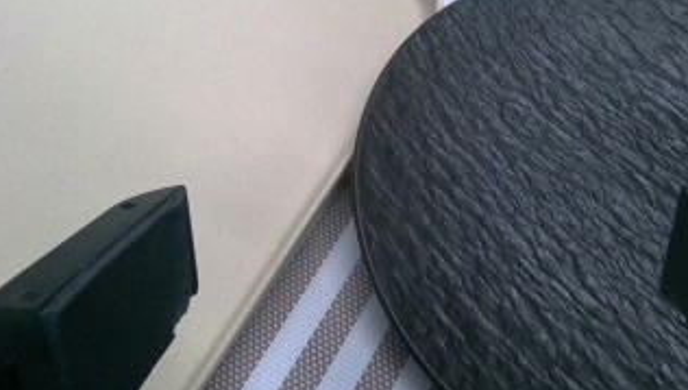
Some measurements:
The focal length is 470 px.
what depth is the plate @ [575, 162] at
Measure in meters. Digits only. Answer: 0.181
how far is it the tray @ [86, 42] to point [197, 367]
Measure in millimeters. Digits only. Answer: 169
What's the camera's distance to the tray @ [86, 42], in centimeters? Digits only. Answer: 24.0
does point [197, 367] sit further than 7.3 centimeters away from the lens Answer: yep
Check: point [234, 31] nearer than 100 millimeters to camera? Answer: nope
